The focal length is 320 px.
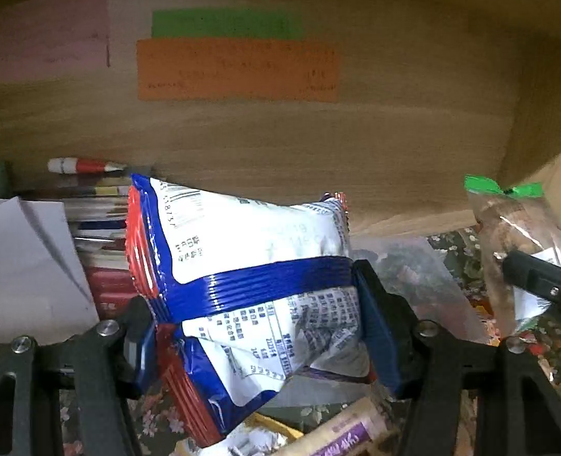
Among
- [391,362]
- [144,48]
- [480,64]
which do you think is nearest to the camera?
[391,362]

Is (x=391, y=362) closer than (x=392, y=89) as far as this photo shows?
Yes

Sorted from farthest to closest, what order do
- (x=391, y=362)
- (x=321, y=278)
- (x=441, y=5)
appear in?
(x=441, y=5) > (x=321, y=278) > (x=391, y=362)

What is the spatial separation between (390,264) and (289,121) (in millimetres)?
207

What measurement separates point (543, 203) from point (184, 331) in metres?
0.213

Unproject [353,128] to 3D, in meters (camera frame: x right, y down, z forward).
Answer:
(0.083, -0.111, 0.341)

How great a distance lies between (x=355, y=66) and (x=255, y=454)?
0.364 meters

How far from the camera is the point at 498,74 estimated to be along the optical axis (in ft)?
1.084

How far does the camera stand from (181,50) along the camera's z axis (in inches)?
10.03

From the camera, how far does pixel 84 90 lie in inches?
9.87

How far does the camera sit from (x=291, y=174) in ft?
1.177

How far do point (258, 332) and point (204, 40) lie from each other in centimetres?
27.1

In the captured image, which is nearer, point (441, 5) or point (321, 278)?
point (321, 278)

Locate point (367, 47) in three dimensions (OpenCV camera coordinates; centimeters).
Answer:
(9.4, -18.6, 28.7)

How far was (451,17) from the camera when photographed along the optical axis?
0.276m

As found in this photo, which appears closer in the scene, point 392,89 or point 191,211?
point 191,211

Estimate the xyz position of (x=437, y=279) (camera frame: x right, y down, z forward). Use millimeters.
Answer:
(162, 57, 299)

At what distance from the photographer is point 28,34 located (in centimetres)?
19.6

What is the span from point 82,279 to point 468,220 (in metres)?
0.545

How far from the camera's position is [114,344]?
2.87 inches

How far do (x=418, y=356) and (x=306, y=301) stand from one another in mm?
37

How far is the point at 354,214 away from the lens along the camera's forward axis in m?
0.412

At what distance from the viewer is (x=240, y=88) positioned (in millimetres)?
290
